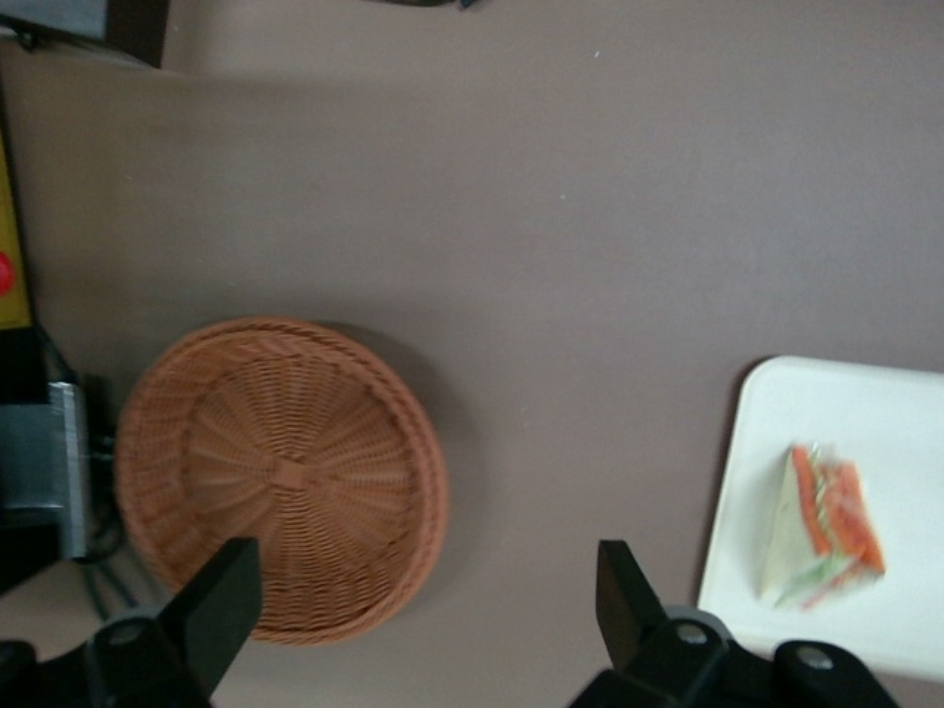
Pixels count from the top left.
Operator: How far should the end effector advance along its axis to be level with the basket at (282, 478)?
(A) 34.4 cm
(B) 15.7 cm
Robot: A
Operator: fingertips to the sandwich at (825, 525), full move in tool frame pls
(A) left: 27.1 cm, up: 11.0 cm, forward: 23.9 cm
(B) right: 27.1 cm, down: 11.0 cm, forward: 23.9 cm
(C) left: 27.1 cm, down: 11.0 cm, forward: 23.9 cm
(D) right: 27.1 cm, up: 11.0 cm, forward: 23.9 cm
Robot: B
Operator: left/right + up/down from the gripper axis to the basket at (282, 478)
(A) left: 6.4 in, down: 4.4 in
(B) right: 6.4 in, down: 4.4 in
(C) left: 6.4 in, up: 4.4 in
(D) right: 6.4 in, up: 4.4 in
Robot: A
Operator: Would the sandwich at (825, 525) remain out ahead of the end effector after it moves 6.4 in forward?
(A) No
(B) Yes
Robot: B
